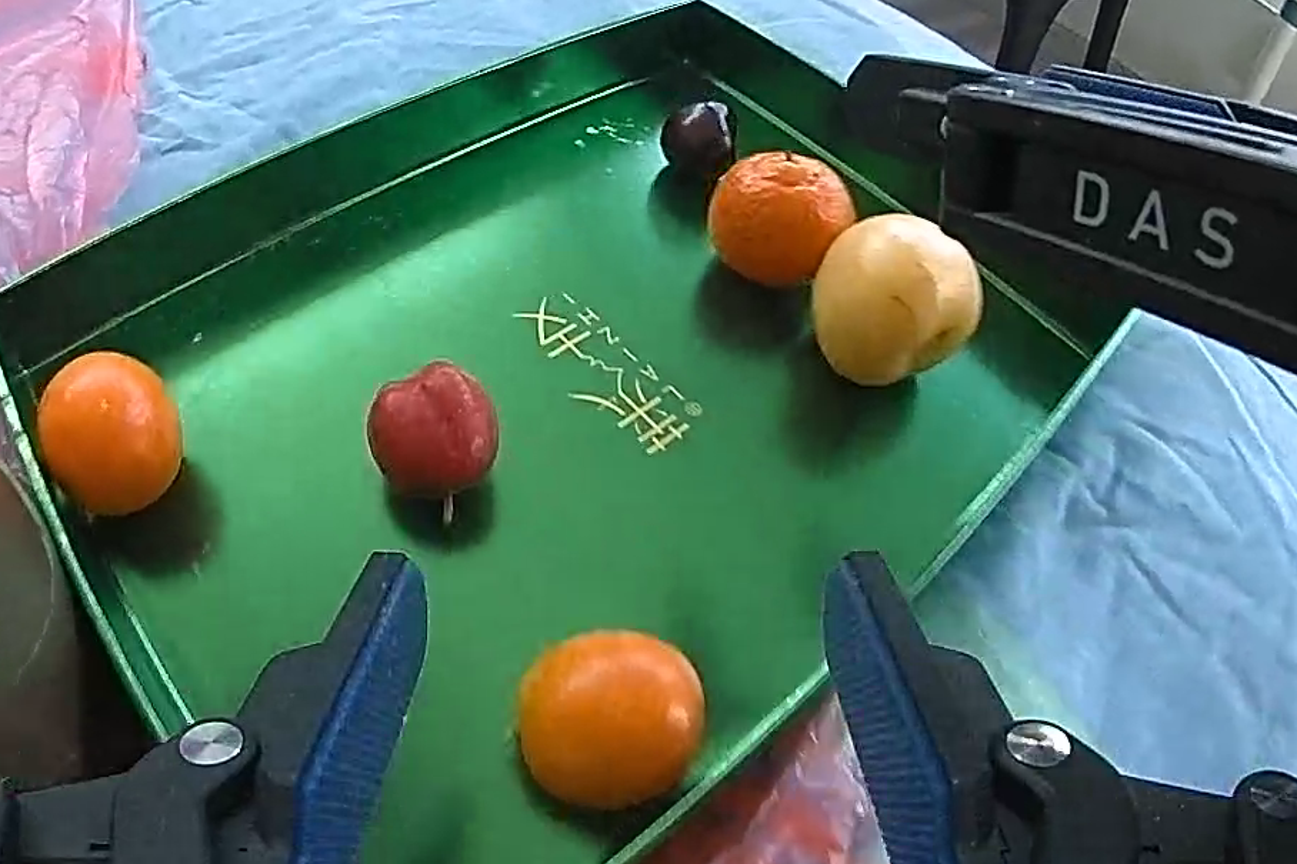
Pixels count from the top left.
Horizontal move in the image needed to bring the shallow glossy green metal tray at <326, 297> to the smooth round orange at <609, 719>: right.
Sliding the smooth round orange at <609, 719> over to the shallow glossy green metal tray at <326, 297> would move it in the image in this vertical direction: up.
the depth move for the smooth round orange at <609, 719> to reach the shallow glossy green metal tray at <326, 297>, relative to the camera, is farther
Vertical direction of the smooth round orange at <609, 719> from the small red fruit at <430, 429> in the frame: down
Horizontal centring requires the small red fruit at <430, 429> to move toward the right.
